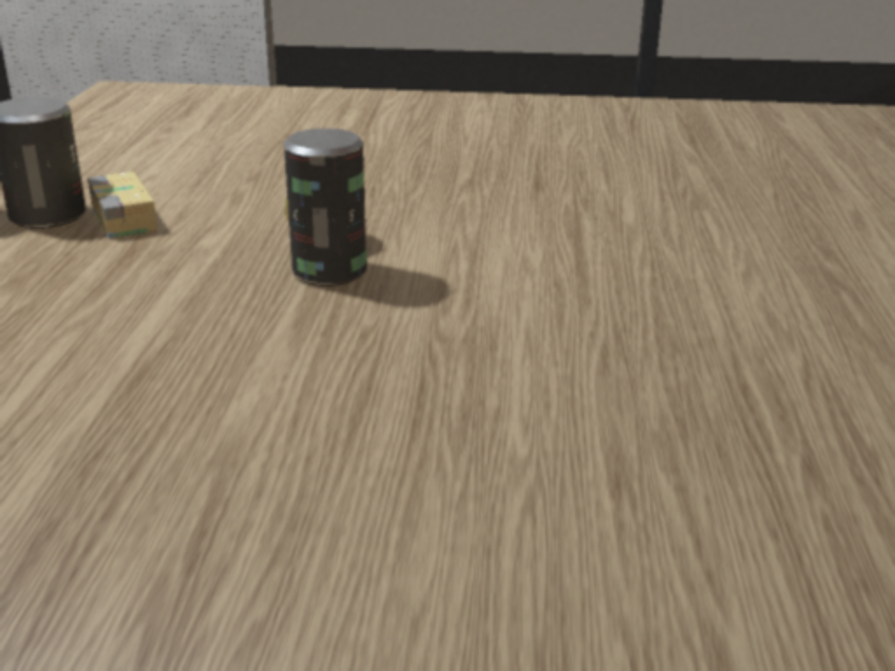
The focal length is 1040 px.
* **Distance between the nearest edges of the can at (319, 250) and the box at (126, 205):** 16cm
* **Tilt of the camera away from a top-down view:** 62 deg
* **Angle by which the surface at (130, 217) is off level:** 90 deg
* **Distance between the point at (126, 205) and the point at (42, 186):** 8cm
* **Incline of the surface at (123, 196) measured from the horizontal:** 1 deg
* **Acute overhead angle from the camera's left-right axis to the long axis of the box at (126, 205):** 63 deg
